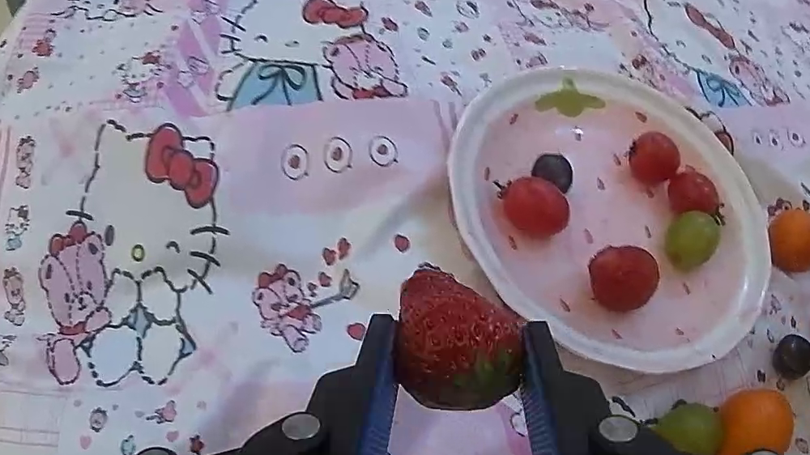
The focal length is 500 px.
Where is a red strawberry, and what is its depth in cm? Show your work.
Location: (460, 354)
Edges: (397, 333), (522, 345)
Apparent span = √((522 − 397)² + (345 − 333)²) = 126 px
Physical span ≈ 2.9 cm
Distance = focal length × physical span ÷ apparent span = 500 × 2.9 ÷ 126 = 11.5 cm
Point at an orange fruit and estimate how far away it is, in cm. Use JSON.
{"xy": [757, 420], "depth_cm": 18.3}
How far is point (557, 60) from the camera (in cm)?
32.0
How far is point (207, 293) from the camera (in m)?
0.207
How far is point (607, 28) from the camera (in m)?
0.361
